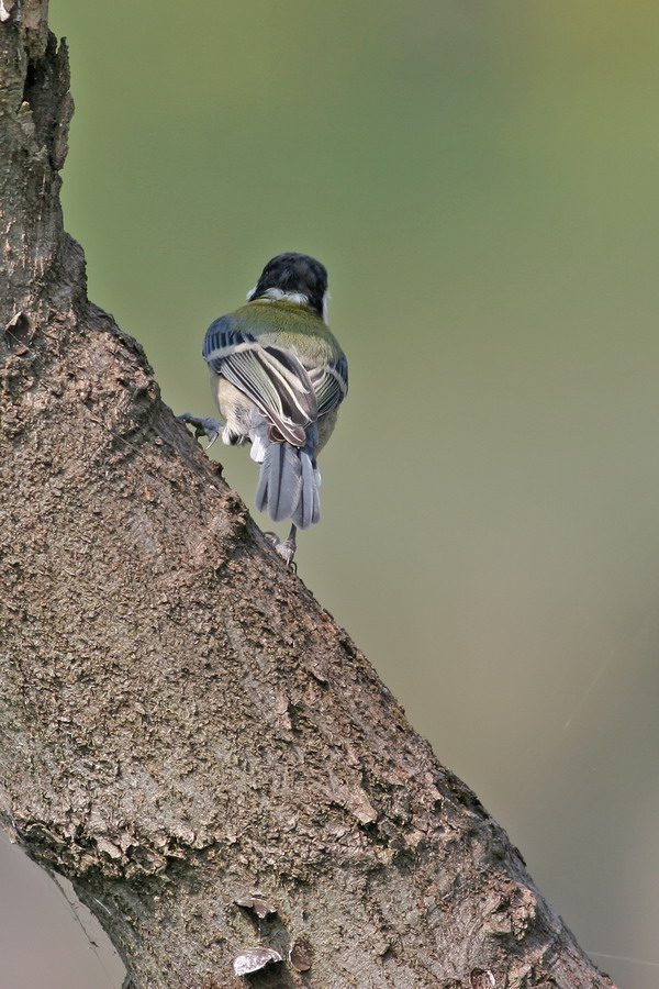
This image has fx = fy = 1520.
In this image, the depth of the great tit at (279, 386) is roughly 20.4 inches.
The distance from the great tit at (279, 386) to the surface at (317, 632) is 7.9 inches.
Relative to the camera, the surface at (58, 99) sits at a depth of 12.4 inches.
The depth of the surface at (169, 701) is 12.5 inches.
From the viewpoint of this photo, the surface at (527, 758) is 25.2 inches away.
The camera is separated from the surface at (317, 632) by 13.0 inches.
